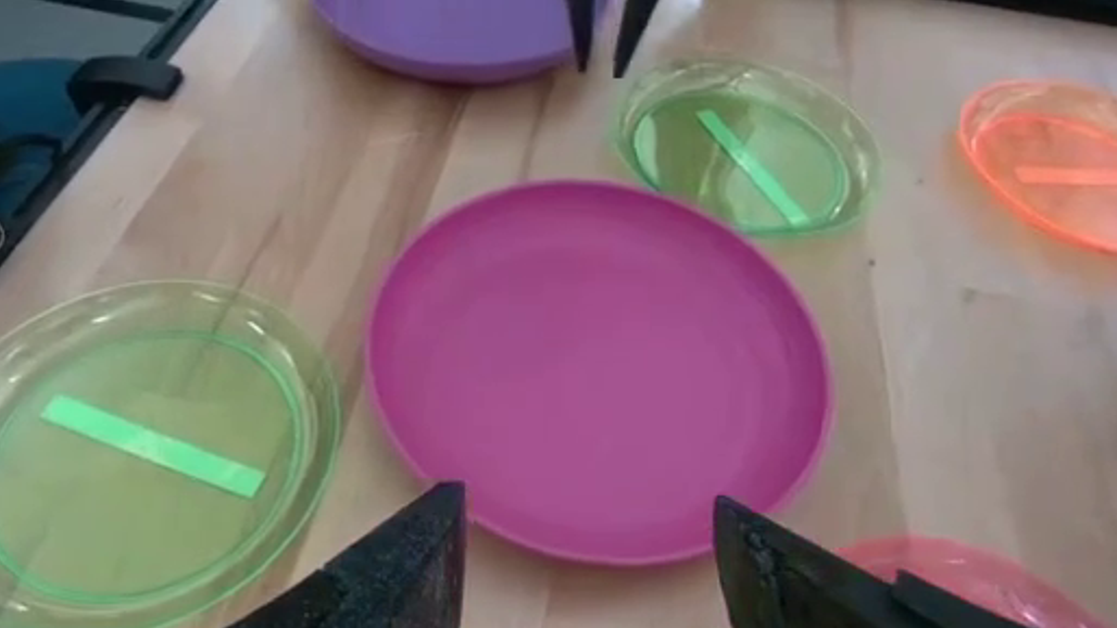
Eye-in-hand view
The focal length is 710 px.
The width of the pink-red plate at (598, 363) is 7 inches.
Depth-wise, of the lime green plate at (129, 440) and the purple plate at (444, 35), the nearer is the lime green plate.
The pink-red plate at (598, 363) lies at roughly 12 inches from the camera.
